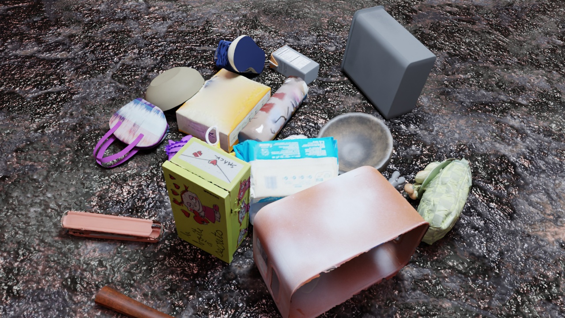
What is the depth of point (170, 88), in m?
0.949
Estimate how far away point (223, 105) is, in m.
0.927
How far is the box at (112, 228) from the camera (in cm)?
75.8
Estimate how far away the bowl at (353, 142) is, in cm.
86.9
